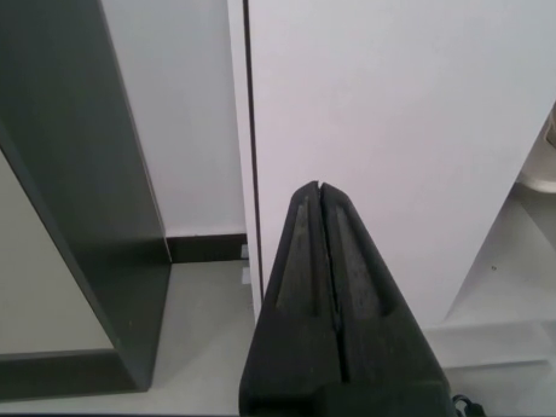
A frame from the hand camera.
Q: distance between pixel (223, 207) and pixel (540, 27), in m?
0.584
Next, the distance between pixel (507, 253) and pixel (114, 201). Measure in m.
0.624
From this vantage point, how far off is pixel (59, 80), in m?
0.404
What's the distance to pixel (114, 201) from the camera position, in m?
0.537
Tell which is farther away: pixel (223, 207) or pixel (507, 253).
pixel (223, 207)
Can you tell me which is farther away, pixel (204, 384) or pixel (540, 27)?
pixel (204, 384)
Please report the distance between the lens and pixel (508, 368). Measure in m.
0.673
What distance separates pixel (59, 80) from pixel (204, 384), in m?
0.503
